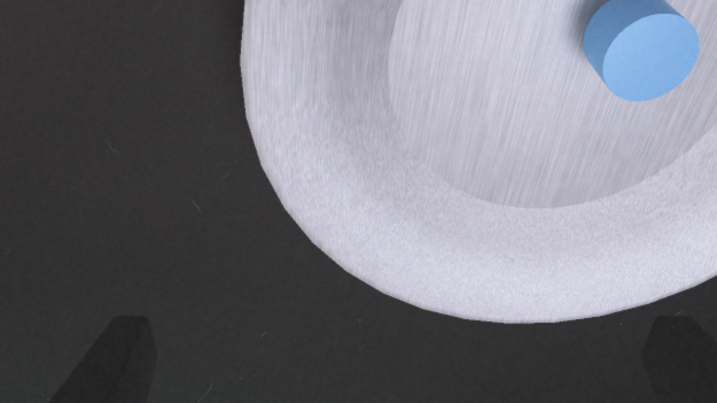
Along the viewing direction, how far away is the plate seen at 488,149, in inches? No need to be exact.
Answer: 10 in.
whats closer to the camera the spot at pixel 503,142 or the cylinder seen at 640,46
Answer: The cylinder seen at 640,46.
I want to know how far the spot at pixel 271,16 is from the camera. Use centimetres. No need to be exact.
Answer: 20 cm.
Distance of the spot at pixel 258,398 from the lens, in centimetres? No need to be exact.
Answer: 35 cm.
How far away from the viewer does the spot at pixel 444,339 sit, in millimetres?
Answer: 329 mm.
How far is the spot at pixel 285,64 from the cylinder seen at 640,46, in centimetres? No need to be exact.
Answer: 12 cm.
